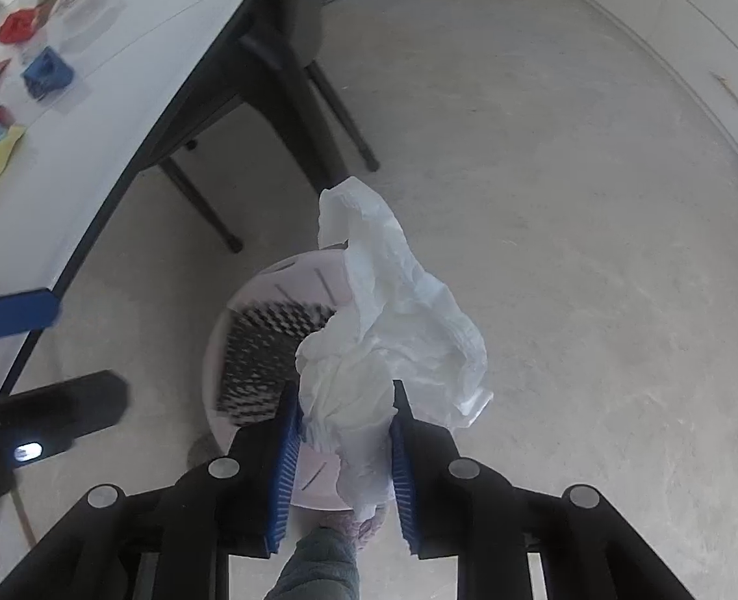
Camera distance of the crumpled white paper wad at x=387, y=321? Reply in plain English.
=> From where the picture was taken, the crumpled white paper wad at x=387, y=321 is about 13.3 centimeters away.
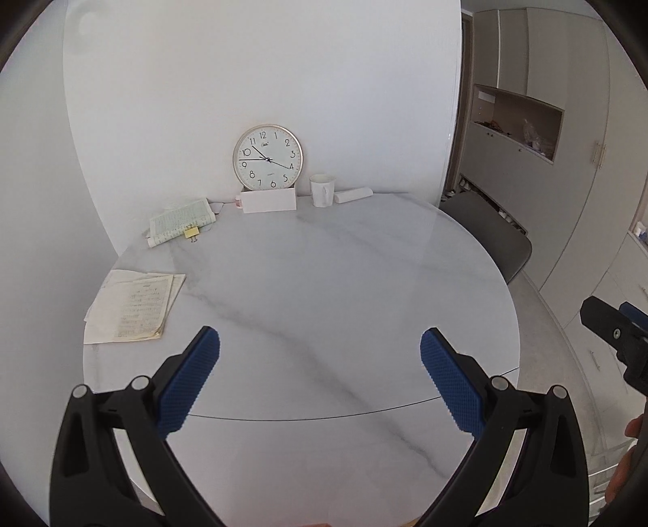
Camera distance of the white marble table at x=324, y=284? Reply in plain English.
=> From where the picture was taken, the white marble table at x=324, y=284 is about 58.7 centimeters away.
